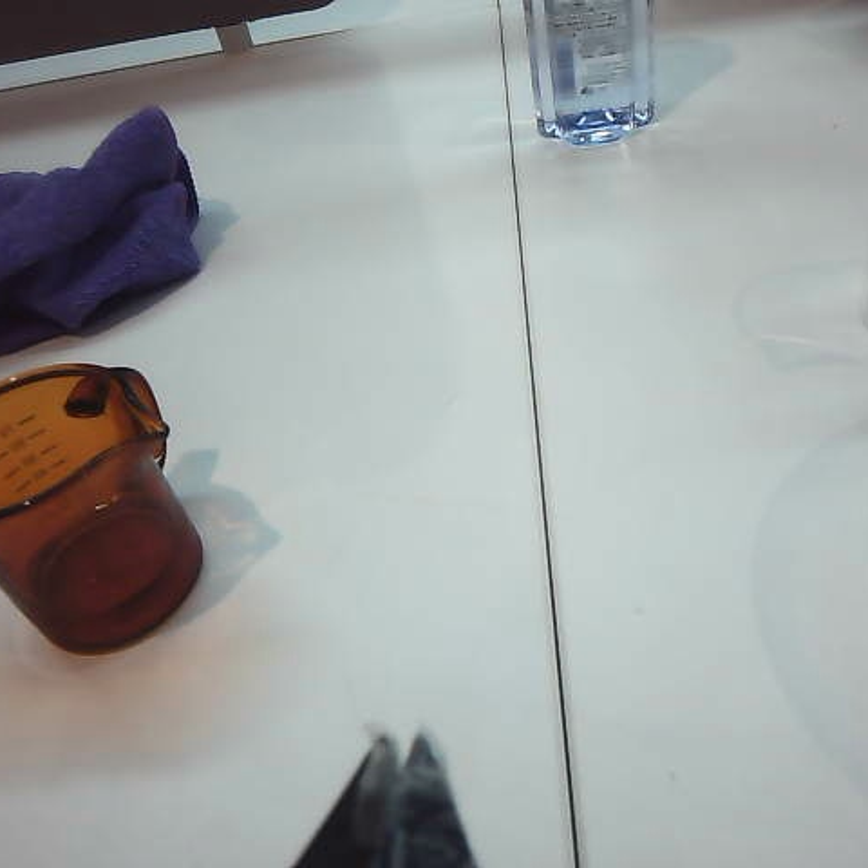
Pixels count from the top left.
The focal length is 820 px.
the purple cloth located at (20, 261) lateral offset from jaws (millimeters) ... left by 186
the purple cloth located at (20, 261) forward offset from the fingertips along the gripper's axis (millimeters) ... 259
required lateral move for the small amber measuring cup located at (40, 471) ... left
